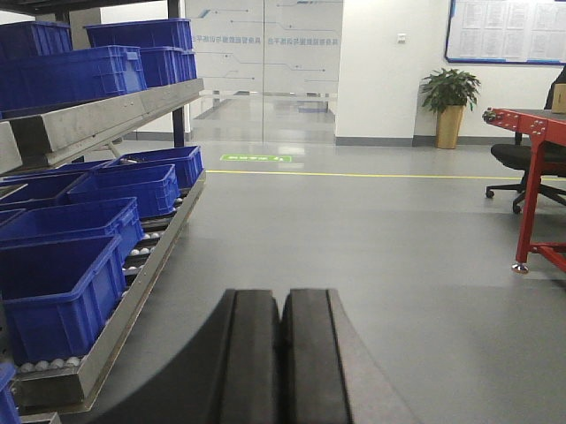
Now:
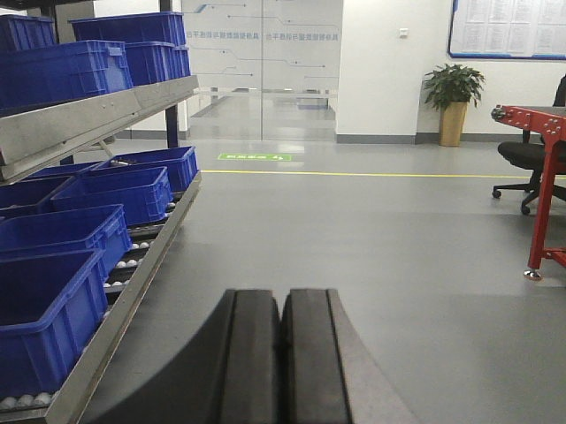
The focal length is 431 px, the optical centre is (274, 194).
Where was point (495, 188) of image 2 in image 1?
[488, 188]
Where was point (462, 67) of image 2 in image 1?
[458, 72]
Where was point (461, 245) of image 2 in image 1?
[453, 241]
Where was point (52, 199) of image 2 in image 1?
[68, 193]
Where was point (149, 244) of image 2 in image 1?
[159, 234]
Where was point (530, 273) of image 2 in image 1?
[517, 266]
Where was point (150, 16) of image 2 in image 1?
[160, 22]
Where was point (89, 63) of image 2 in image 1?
[110, 66]
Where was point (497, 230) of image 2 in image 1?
[489, 227]
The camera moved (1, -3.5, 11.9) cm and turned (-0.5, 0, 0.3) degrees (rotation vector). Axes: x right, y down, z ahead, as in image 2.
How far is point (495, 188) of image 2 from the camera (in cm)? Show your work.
Same point in image 1: (488, 188)
Lens distortion: small
Corrected for the turn = (488, 188) rotated by (0.5, 0, -0.3) degrees = (488, 183)
Shift in x = 488 − 495 = -7 px, too small to triangulate
Depth by eye ≈ 331.7 cm
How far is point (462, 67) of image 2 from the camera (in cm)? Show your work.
Same point in image 1: (458, 72)
Lens distortion: small
Corrected for the turn = (458, 72) rotated by (0.5, 0, -0.3) degrees = (458, 67)
Shift in x = 458 − 462 = -4 px, too small to triangulate
Depth by eye ≈ 502.1 cm
